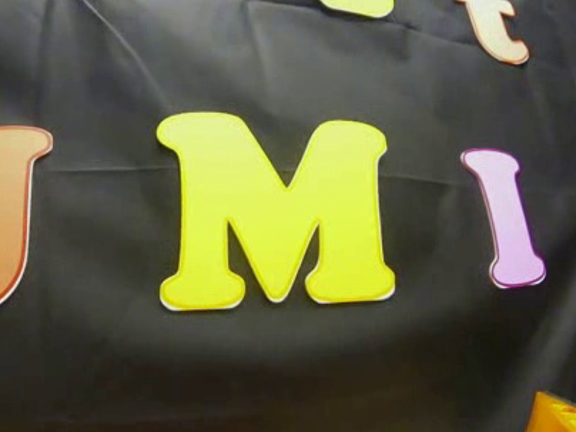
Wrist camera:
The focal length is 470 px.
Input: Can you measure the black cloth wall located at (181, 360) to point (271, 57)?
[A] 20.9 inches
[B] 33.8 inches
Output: [A]
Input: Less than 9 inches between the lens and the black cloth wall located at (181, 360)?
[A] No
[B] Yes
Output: [A]
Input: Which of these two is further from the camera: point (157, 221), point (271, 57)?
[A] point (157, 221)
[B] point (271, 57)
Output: [B]
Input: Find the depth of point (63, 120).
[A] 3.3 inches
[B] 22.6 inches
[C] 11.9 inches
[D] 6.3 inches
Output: [B]
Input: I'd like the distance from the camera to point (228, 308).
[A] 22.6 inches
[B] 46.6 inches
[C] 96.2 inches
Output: [A]
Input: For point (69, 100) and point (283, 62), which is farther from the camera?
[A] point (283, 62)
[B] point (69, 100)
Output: [A]
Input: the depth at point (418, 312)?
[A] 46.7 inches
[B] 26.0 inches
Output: [B]
